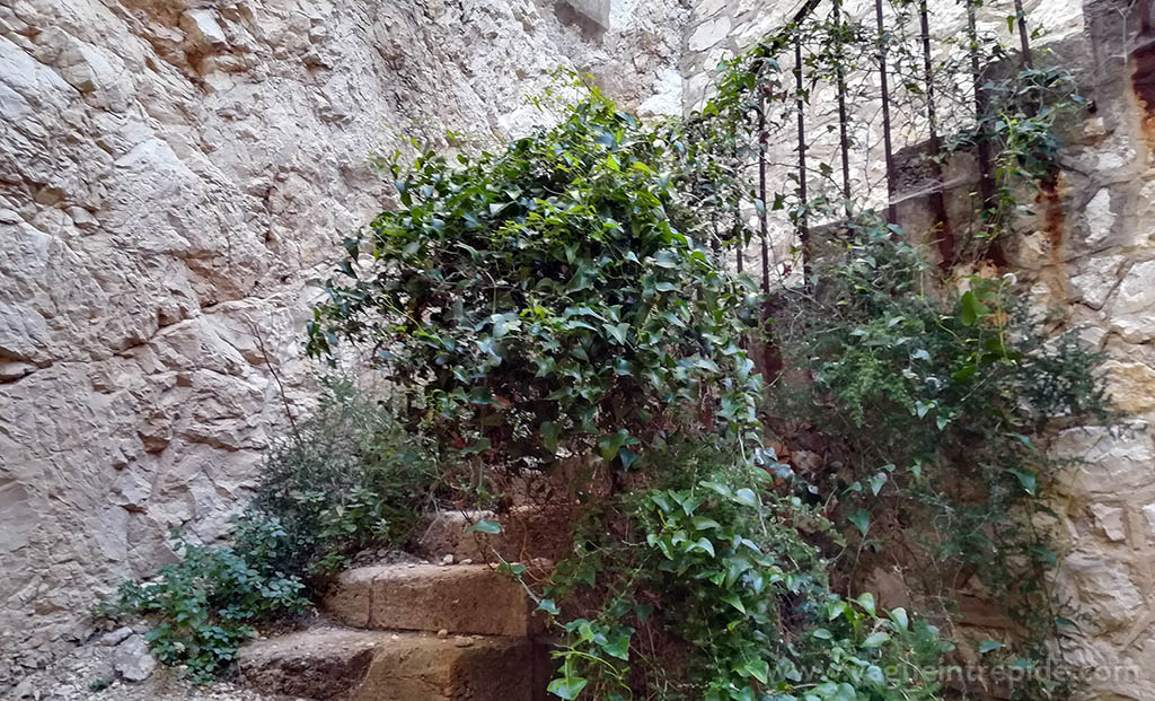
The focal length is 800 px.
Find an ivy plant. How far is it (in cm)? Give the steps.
Pixel: (550, 296)
Opposite edges: (343, 269), (744, 324)
Apparent span = √((744 - 343)² + (324 - 269)²) = 405 px
Physical span ≈ 110.3 cm
Distance from the camera = focal length · physical span / apparent span = 800 · 110.3 / 405 = 217.9 cm
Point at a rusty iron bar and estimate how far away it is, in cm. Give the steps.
Pixel: (802, 166)
Opposite edges: (798, 36), (804, 286)
Apparent span = √((804 - 798)² + (286 - 36)²) = 250 px
Physical span ≈ 91.7 cm
Distance from the camera = focal length · physical span / apparent span = 800 · 91.7 / 250 = 293.4 cm
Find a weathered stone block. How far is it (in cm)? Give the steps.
Pixel: (433, 599)
Opposite edges: (329, 595), (532, 606)
Apparent span = √((532 - 329)² + (606 - 595)²) = 203 px
Physical span ≈ 67.8 cm
Distance from the camera = focal length · physical span / apparent span = 800 · 67.8 / 203 = 267.2 cm
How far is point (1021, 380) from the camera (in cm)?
235.8
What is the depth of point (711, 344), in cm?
220.8
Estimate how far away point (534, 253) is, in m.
2.15
